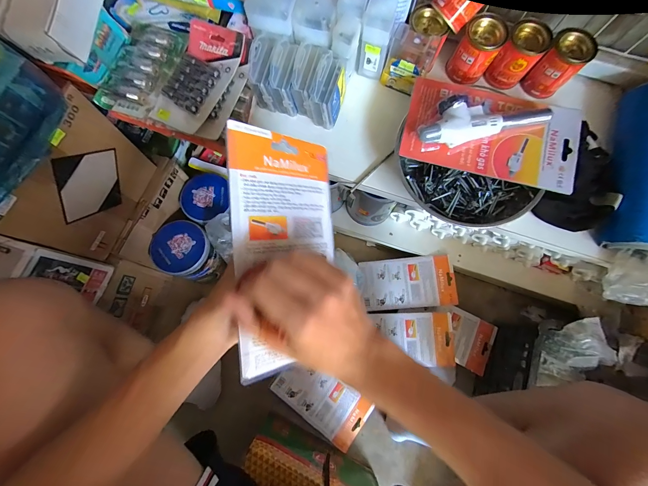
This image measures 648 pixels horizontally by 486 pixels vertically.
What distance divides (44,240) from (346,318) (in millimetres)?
456

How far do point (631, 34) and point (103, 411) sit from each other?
30.15 inches

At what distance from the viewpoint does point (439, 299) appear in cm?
66.0

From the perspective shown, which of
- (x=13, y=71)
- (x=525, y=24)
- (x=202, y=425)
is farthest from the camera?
(x=202, y=425)

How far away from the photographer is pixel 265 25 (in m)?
0.369

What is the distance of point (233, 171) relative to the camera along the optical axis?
241 mm

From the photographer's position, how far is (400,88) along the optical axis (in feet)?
1.391

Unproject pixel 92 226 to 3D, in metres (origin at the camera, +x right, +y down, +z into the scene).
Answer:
(-0.381, -0.028, 0.463)

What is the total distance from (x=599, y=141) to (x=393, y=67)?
12.39 inches

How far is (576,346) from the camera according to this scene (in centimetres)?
50.8

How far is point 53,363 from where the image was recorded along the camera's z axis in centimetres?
26.1

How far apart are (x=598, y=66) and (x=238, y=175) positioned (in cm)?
54.4

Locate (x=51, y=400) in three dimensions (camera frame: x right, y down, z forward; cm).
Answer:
(-24.5, 14.1, 25.2)

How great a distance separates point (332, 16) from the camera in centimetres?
35.7

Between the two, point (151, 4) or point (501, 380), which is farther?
point (501, 380)

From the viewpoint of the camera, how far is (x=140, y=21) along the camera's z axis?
1.350 ft

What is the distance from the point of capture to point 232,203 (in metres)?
0.241

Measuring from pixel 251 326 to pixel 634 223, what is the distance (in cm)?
47.2

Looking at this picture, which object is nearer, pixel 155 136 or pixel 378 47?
pixel 378 47

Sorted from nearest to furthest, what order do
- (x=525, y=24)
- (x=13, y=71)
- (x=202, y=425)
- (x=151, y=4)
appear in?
(x=13, y=71), (x=525, y=24), (x=151, y=4), (x=202, y=425)

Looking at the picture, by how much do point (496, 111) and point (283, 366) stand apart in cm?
40.1

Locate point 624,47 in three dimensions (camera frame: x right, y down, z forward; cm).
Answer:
(43.2, -28.0, 40.3)
